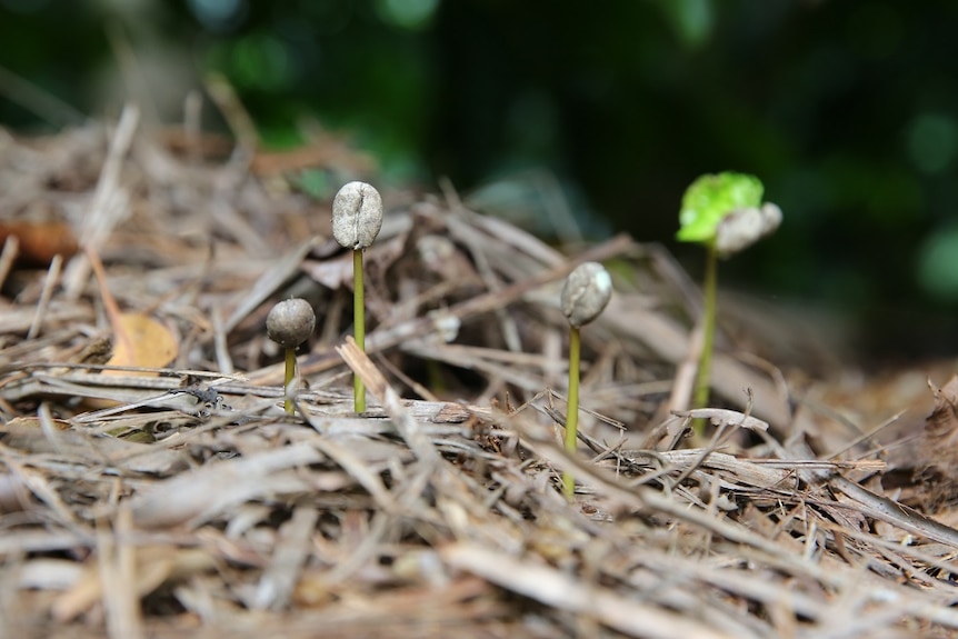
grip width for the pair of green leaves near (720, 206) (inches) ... 0.6
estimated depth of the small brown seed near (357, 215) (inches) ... 7.3
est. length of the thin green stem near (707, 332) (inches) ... 1.4
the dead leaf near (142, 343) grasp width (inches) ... 0.5
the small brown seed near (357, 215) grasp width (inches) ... 0.3
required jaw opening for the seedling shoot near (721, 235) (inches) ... 0.7
